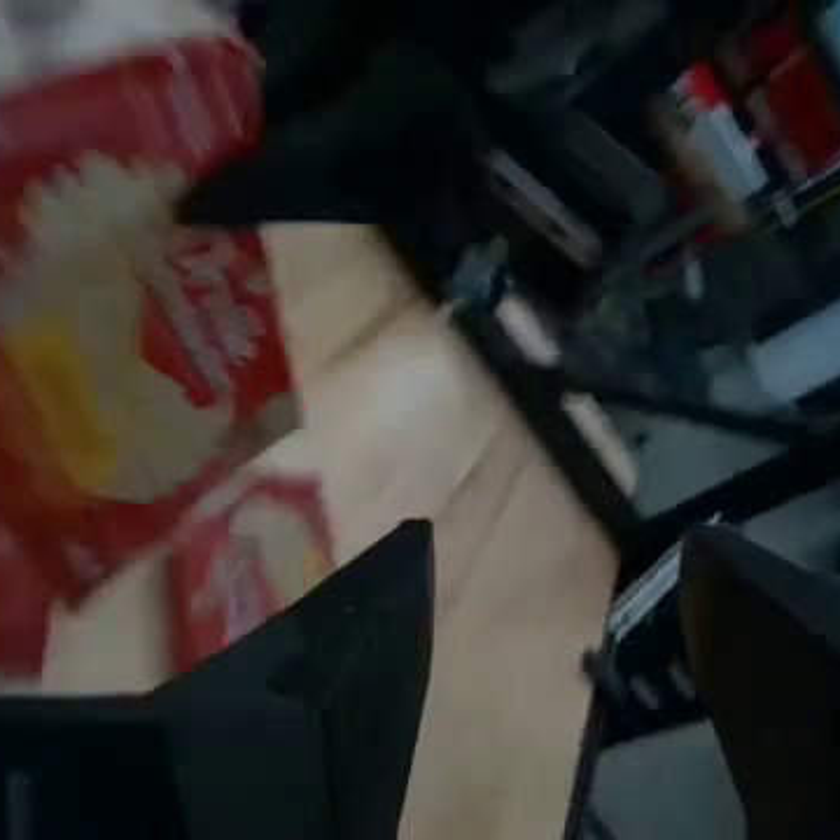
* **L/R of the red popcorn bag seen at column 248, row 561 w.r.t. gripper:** Left
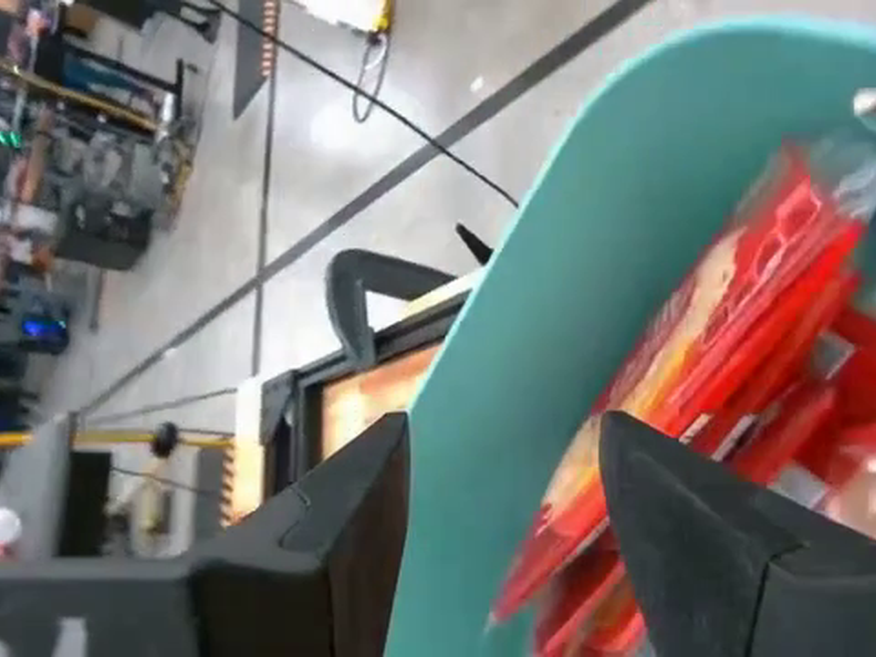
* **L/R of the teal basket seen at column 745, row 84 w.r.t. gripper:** Right
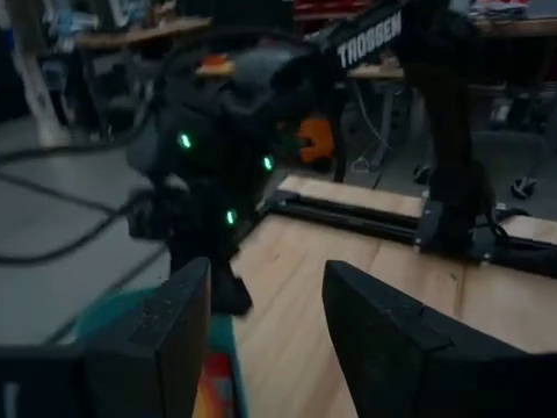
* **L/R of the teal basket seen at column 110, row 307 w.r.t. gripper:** Left
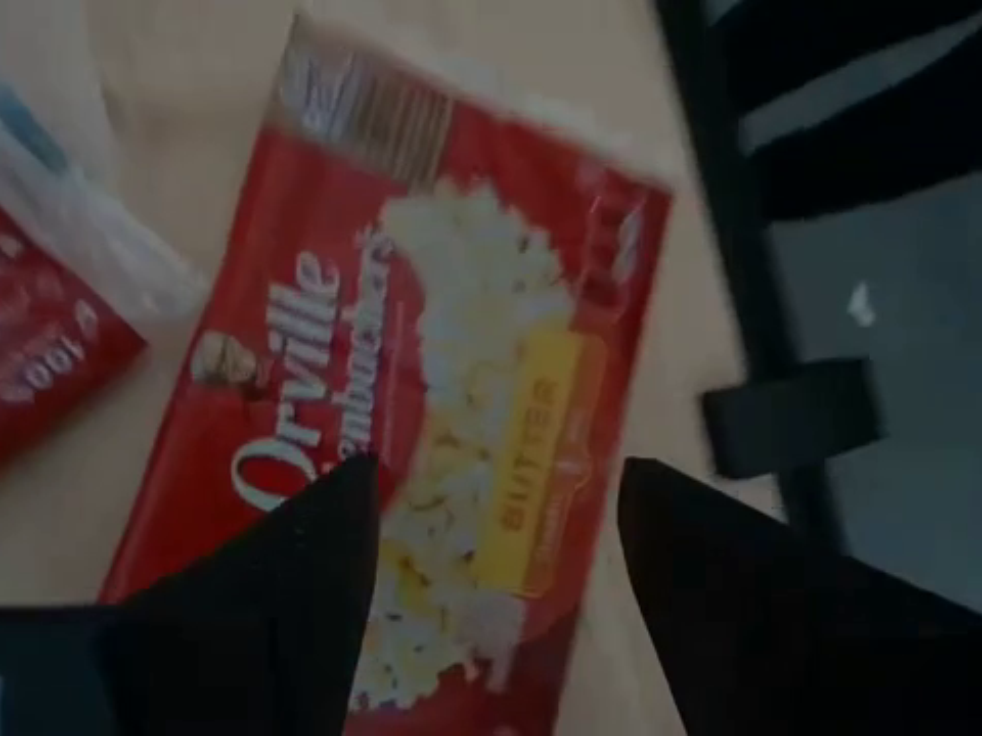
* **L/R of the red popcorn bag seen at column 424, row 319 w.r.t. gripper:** Left
